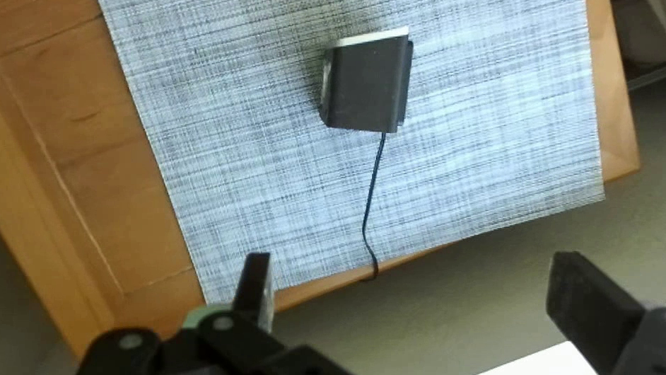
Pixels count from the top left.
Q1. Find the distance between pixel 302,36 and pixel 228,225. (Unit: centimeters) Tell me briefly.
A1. The actual distance between pixel 302,36 and pixel 228,225 is close to 20.1 cm.

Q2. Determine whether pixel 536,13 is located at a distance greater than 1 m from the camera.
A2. no

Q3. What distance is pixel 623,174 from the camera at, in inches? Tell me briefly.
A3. Pixel 623,174 lies at roughly 21.8 in from the camera.

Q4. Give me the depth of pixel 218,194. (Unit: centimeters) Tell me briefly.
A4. Pixel 218,194 is at a depth of 52.0 cm.

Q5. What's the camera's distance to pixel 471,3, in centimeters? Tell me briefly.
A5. Pixel 471,3 lies at roughly 49.9 cm from the camera.

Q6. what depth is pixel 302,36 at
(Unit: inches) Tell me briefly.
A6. Pixel 302,36 is at a depth of 19.4 in.

